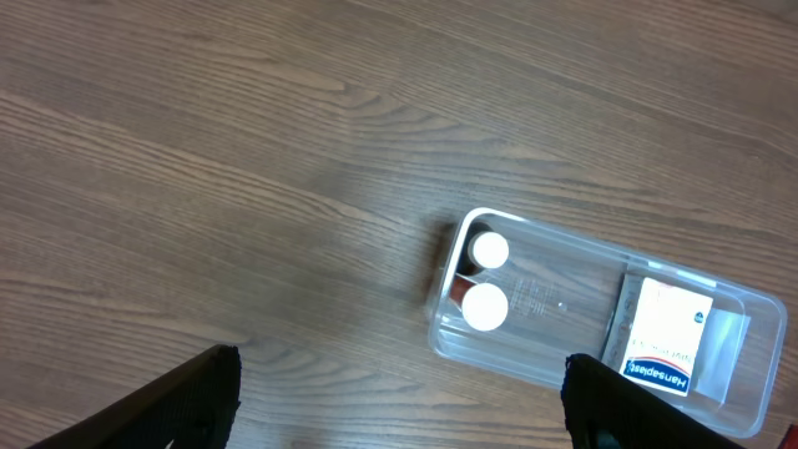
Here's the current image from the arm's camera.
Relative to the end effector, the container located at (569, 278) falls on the right.
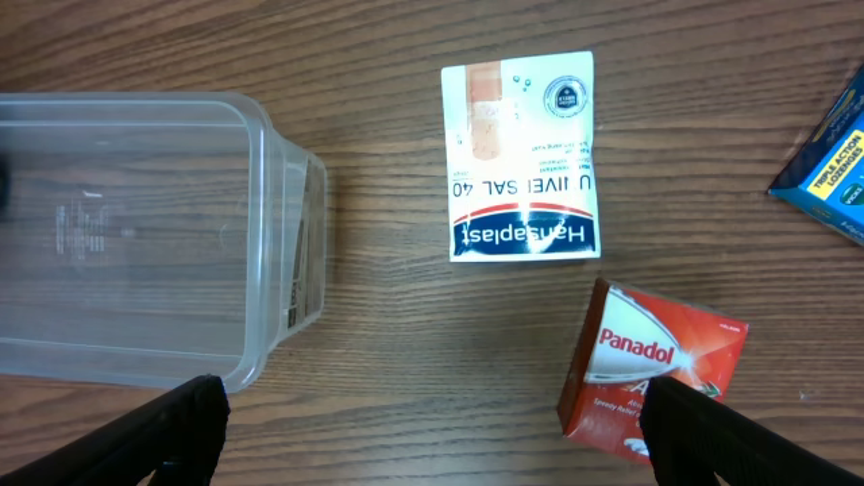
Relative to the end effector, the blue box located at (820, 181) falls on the right.
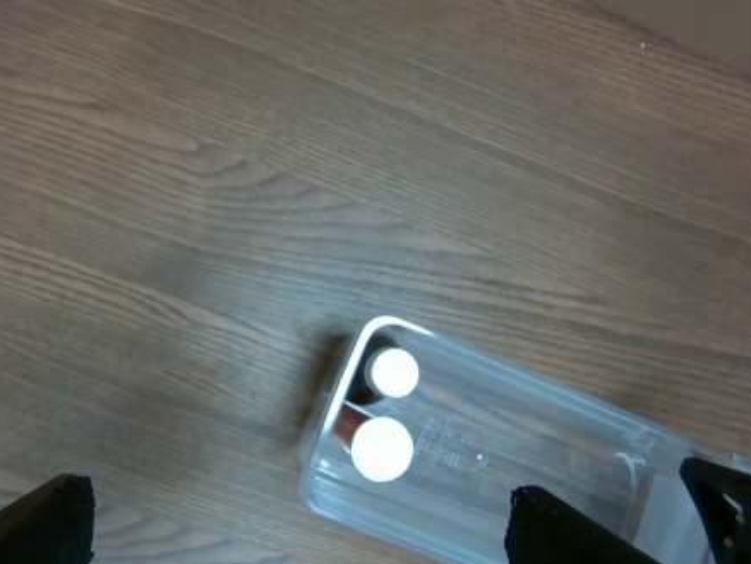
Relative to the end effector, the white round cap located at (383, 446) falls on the right.
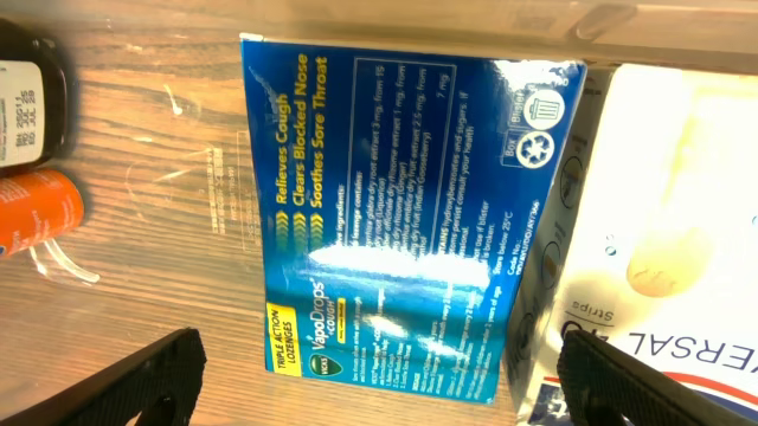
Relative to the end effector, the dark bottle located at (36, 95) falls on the left.
